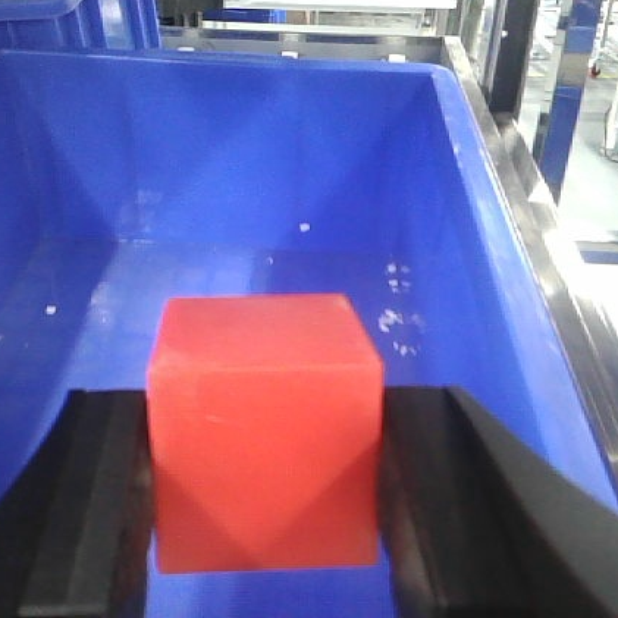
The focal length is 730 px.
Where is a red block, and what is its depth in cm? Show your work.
Location: (266, 427)
Edge pixels: (148, 436), (380, 429)
Apparent size = sqrt((380 - 148)^2 + (436 - 429)^2) = 232 px
True size: about 3.4 cm
Depth = focal length * true size / apparent size = 730 * 3.4 / 232 = 10.7 cm
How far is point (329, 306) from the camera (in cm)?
13.3
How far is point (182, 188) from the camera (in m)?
0.599
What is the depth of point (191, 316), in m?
0.122
